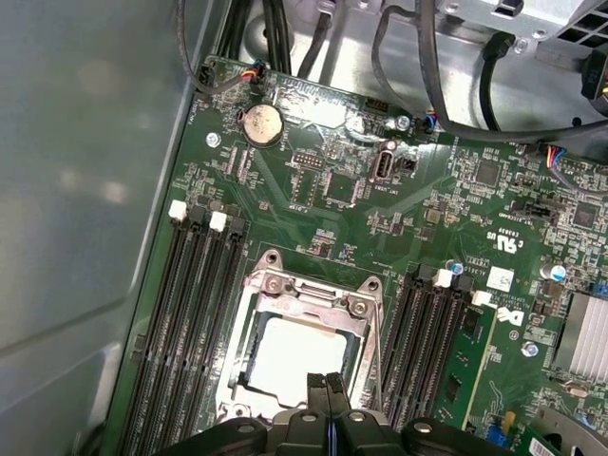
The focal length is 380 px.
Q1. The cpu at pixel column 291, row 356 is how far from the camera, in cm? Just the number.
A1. 19.3

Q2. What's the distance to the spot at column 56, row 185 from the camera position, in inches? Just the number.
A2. 4.5

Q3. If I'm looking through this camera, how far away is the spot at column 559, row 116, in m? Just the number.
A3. 0.215

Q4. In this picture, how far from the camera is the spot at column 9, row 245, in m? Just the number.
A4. 0.101

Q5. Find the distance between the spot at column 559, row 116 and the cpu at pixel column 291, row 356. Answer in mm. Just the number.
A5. 203

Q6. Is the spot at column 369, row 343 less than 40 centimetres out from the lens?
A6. yes

